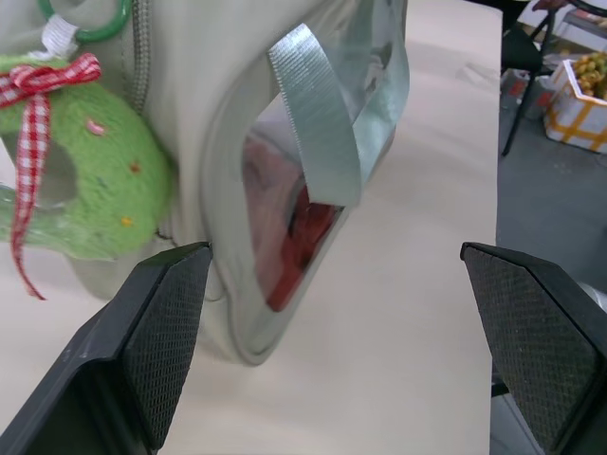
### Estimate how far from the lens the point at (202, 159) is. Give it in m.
0.100 m

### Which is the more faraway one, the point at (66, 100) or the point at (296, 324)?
the point at (296, 324)

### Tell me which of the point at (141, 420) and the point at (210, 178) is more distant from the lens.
the point at (210, 178)

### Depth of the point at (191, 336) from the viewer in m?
0.086 m

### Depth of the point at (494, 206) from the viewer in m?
0.300 m

